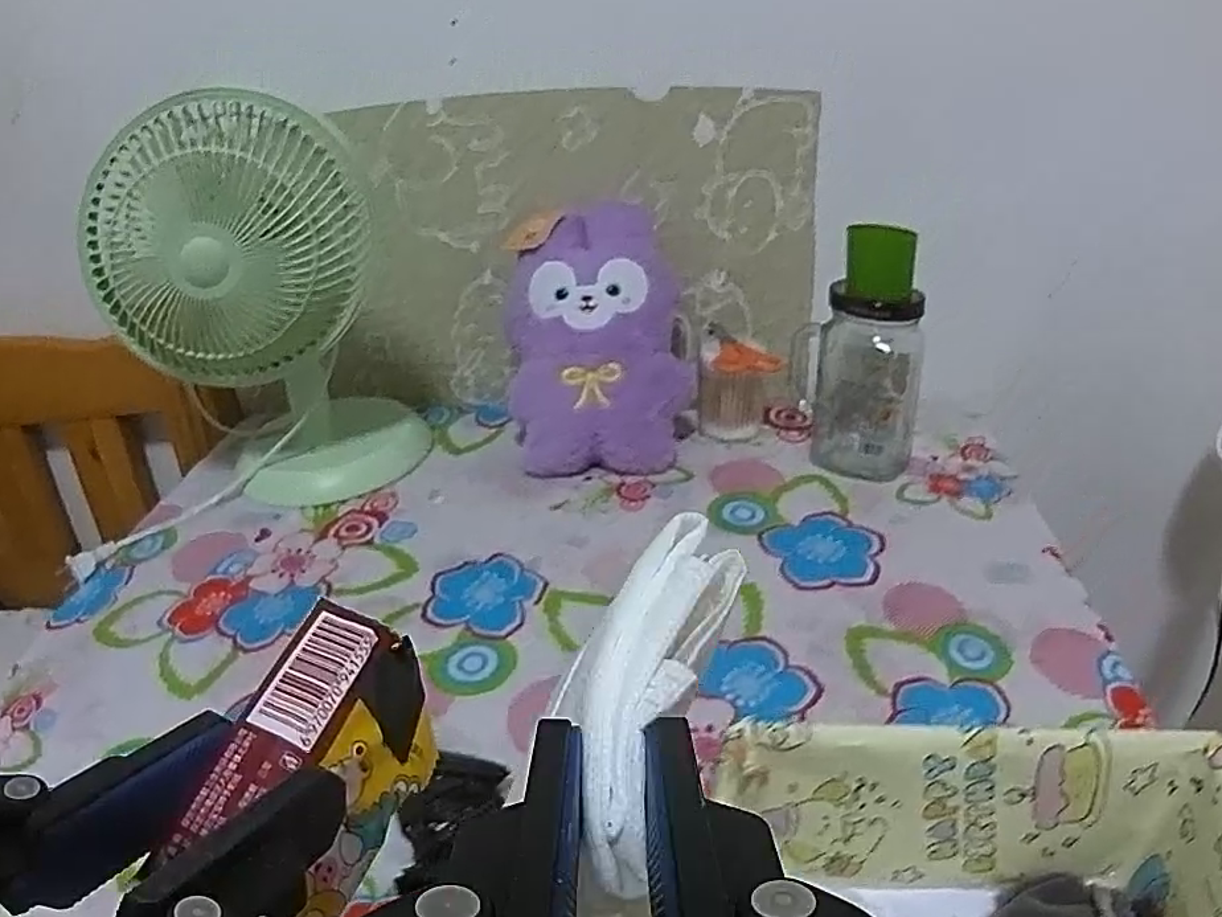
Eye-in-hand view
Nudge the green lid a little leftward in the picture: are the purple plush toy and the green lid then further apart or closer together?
closer together
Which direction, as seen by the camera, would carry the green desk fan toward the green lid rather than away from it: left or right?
right
